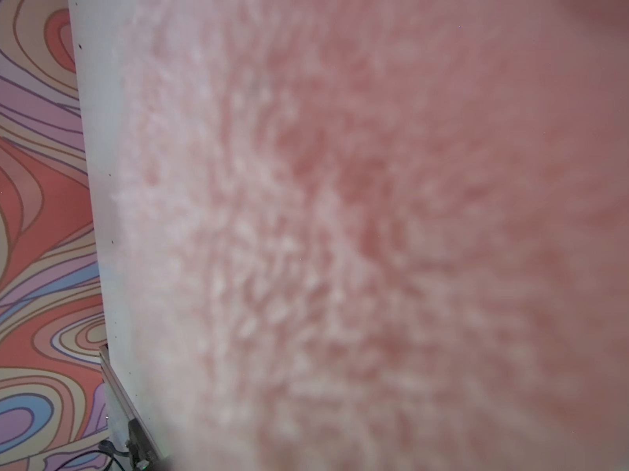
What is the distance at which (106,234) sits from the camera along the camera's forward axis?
42.2 cm

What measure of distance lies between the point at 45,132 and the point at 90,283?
0.873ft

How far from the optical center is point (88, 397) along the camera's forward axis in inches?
22.82

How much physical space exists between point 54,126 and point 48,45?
11.9cm

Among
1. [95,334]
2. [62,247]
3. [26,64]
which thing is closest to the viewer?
[26,64]

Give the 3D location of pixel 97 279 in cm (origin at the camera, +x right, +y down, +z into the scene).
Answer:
(-44.1, 8.4, 55.6)

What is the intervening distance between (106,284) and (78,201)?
17.3 centimetres

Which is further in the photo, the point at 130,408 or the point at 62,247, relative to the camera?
the point at 62,247

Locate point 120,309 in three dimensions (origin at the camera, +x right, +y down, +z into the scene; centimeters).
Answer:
(-30.2, 10.7, 42.3)

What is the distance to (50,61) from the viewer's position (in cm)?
45.7

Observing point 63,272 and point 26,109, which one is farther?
point 63,272

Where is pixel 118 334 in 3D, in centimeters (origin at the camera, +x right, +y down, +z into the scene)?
(-32.6, 15.6, 45.3)

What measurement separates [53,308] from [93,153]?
0.304 m

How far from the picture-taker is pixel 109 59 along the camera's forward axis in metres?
0.319

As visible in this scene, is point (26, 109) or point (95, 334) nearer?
point (26, 109)

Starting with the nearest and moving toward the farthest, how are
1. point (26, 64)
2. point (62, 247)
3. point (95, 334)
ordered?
point (26, 64)
point (62, 247)
point (95, 334)

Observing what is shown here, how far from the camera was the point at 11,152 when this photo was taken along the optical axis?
444 mm

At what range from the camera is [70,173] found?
50.0cm

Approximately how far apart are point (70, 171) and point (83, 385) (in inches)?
16.15

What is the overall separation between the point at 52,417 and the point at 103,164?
19.99 inches

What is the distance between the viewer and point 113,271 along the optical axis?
0.421m

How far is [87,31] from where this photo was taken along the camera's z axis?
0.365m

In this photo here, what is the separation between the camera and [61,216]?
19.70 inches
